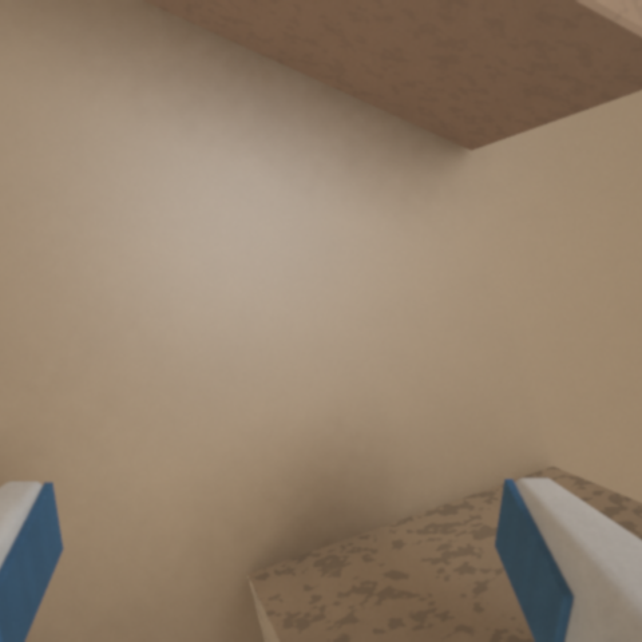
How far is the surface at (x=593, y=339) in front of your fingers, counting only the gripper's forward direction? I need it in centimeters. The surface at (x=593, y=339) is 7.2 cm ahead.
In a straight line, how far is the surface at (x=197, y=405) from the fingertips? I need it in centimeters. About 4.8 cm.
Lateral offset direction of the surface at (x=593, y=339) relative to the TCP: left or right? Looks like right.
